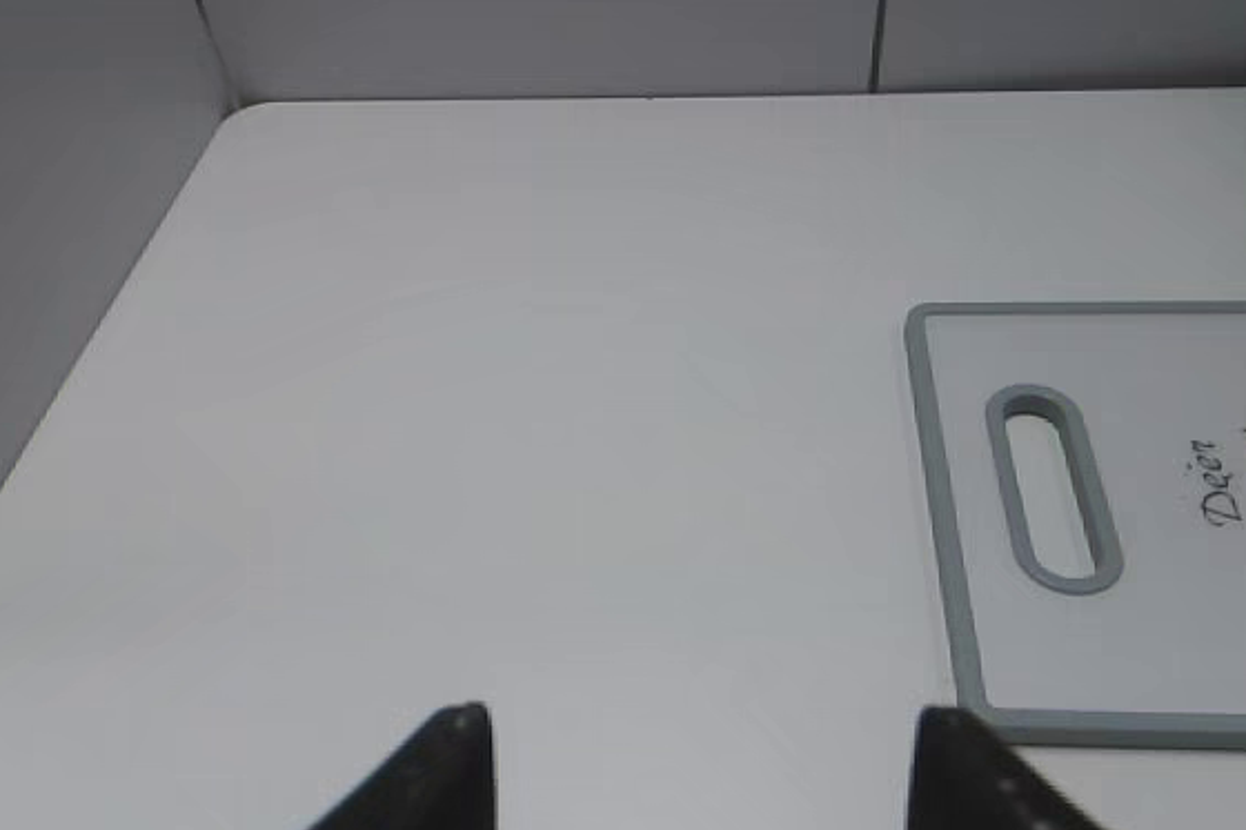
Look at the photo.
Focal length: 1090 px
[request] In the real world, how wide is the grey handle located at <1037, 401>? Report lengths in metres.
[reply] 0.040 metres.
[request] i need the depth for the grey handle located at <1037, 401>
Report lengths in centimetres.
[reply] 47.7 centimetres.
